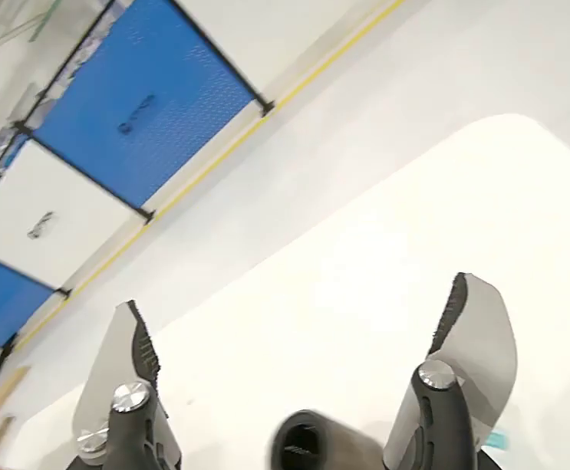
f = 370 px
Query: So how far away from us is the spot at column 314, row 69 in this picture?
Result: Roughly 2.7 m from the viewpoint.
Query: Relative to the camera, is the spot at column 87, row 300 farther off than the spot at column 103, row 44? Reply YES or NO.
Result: YES
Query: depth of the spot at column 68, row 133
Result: About 2.9 m from the camera.
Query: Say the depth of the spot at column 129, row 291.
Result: I'd say 2.7 m.
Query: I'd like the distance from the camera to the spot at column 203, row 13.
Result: 2.5 m from the camera.
